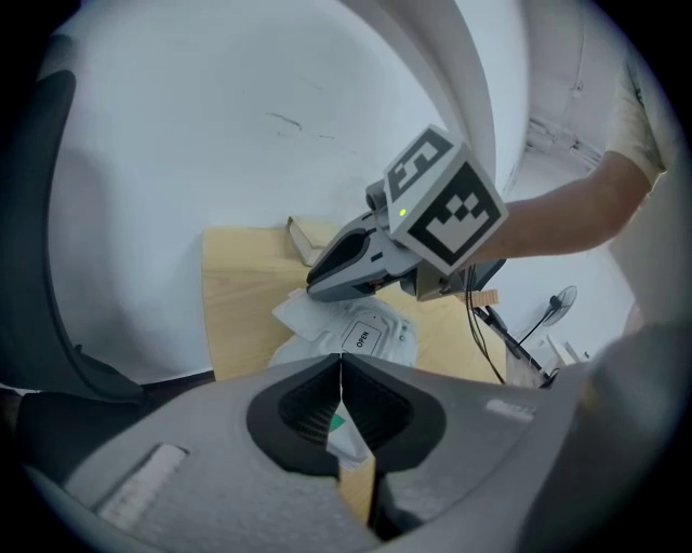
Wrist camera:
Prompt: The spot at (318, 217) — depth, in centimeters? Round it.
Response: ~46 cm

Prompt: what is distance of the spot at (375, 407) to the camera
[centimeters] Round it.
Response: ~7 cm

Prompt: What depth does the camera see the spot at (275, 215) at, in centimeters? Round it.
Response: ~38 cm

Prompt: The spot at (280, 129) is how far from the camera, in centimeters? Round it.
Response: ~26 cm

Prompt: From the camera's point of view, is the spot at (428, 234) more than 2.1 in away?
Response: Yes

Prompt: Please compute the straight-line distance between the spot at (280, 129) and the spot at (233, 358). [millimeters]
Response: ~408 mm

